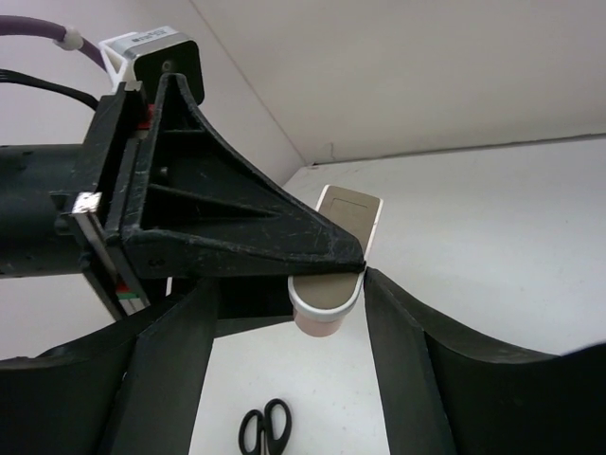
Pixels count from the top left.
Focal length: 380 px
Q: hey which is further back, the spot at (79,248) or the spot at (102,201)
A: spot at (79,248)
Q: The spot at (159,402) is how far from the camera? Measure in mm.
A: 87
Q: More than 250 millimetres between the camera and the spot at (422,226)? (Y/N)
A: Y.
Q: Which is at less depth: the spot at (180,81) or the spot at (449,189)?
A: spot at (180,81)
Q: Camera distance of the spot at (63,302)? Measure in mm.
A: 630
Q: If you measured straight from the spot at (422,226) to the spot at (449,189) with a ruler, what would you get? Measure in mm.
A: 76
